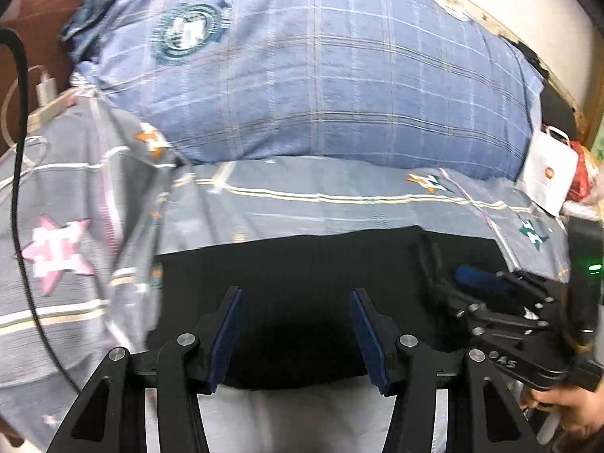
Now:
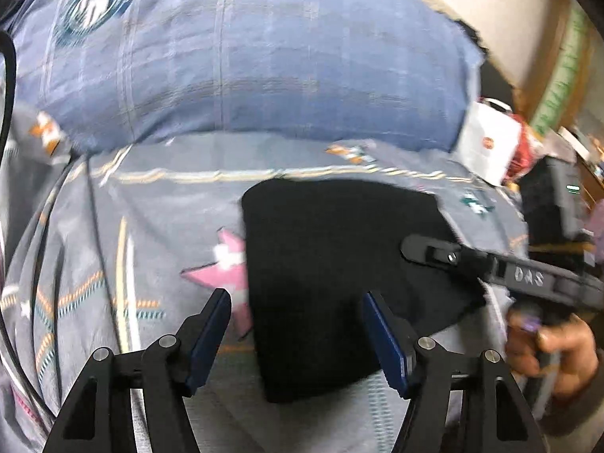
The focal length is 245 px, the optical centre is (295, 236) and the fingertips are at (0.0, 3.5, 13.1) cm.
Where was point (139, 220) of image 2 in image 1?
[252, 229]
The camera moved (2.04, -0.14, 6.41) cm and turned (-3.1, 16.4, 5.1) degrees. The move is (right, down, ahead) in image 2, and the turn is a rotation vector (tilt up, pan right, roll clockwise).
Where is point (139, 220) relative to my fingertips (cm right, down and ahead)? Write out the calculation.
Same point in image 1: (252, 229)
Lens distortion: too large to triangulate
Depth by eye ≈ 20.1 cm
Right of the camera ≈ -15.0 cm
Down from the camera ≈ -1.5 cm
Offset = (right, down, depth) − fingertips = (-15.0, -1.5, 20.1) − (0.0, 3.5, 13.1) = (-15.0, -5.0, 7.0) cm
Would the fingertips close on that exact spot? no
